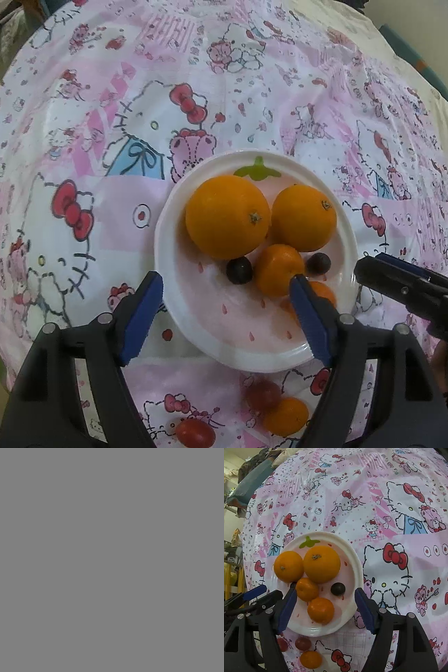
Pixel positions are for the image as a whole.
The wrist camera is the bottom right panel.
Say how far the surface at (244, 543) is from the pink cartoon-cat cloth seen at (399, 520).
0.508 metres or so.
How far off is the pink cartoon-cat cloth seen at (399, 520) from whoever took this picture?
0.156 metres.
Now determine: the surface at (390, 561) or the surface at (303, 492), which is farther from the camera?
I think the surface at (303, 492).
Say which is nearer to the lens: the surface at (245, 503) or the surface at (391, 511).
The surface at (391, 511) is nearer.
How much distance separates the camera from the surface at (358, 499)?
The surface at (358, 499) sits about 0.204 metres away.
